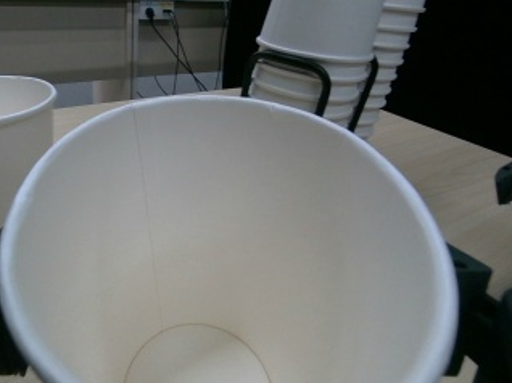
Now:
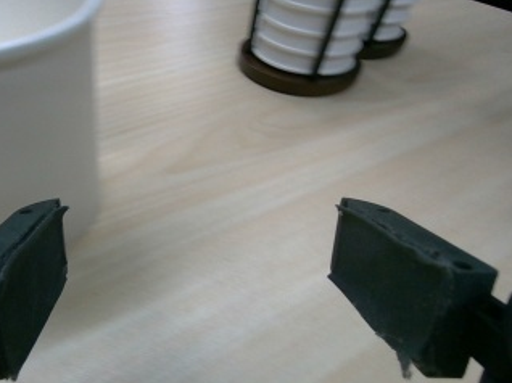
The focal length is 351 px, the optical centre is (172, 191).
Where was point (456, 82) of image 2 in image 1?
hidden
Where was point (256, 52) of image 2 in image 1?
hidden
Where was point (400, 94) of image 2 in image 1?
hidden
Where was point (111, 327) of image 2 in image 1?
out of view
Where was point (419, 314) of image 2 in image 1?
on the gripper
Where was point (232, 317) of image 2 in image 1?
out of view
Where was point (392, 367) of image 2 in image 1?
out of view
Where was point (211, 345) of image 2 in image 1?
out of view
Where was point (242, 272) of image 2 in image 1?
out of view
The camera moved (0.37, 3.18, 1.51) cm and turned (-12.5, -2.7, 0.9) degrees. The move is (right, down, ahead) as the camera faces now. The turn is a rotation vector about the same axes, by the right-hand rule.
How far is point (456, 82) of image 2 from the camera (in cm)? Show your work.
Same point in image 1: hidden, so can't triangulate
Depth ≈ 30.5 cm
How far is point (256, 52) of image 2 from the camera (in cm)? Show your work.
Same point in image 1: hidden, so can't triangulate
Depth ≈ 29.6 cm
